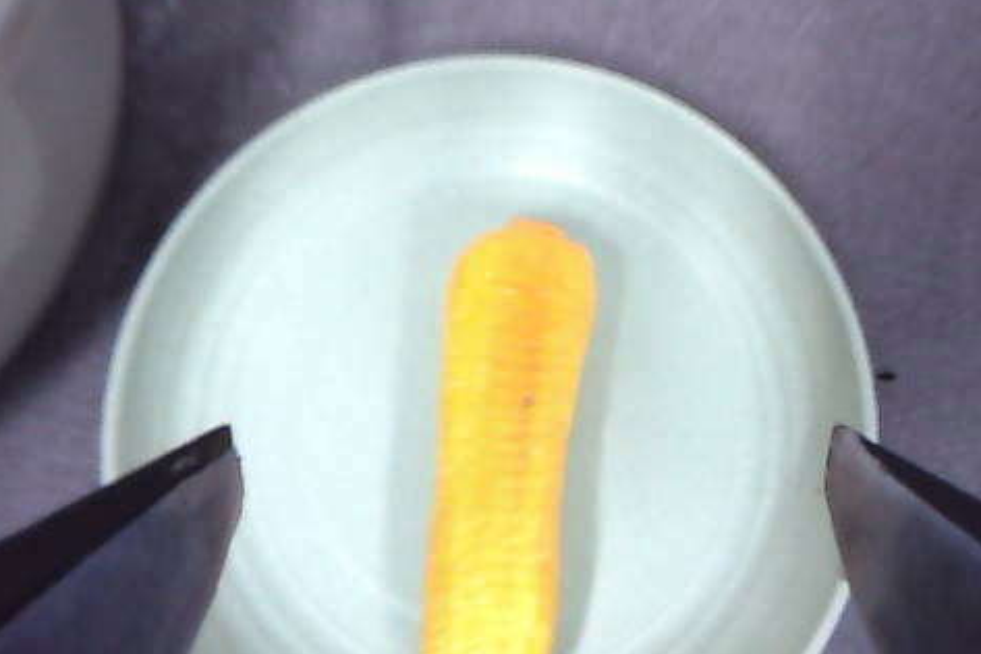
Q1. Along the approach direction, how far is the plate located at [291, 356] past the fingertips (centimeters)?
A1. 12.5 cm

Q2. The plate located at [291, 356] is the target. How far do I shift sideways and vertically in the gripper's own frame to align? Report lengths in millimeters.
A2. left by 69 mm, down by 48 mm

